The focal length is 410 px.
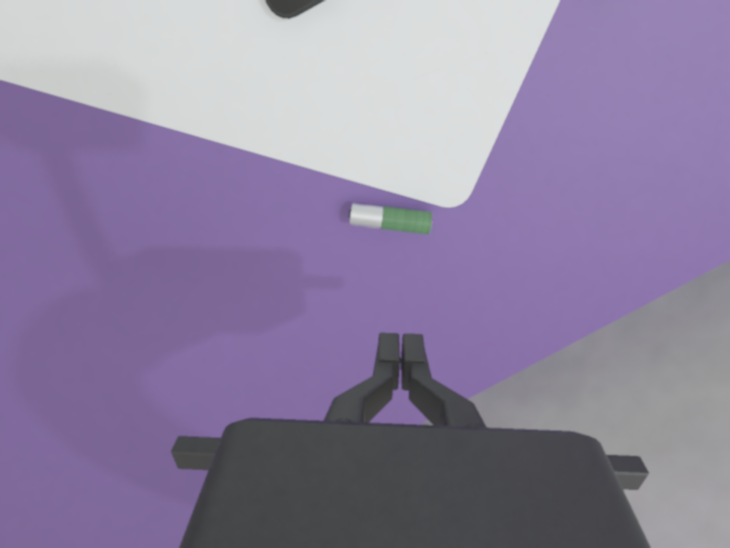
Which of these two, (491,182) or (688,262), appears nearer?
(491,182)

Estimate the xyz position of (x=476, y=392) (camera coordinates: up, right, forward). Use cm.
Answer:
(-10.1, 9.5, 35.5)

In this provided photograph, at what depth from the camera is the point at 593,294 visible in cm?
29.4

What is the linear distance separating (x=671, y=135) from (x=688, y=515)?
0.30m

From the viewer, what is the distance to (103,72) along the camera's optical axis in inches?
8.81

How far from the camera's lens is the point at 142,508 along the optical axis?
1.590ft

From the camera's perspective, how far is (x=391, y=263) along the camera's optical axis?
28.5cm

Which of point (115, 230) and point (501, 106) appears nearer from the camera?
point (501, 106)

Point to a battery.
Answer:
(390, 218)

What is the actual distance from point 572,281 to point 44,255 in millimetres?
371

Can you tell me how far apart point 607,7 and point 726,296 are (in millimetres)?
363

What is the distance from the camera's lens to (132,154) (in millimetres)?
249

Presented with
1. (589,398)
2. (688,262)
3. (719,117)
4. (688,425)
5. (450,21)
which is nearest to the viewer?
(450,21)

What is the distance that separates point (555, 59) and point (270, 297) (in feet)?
0.76

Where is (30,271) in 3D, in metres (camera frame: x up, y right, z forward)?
(0.002, -0.242, 0.299)

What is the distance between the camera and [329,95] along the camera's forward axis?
0.23m

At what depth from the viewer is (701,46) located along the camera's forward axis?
0.21 meters

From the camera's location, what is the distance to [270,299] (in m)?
0.31
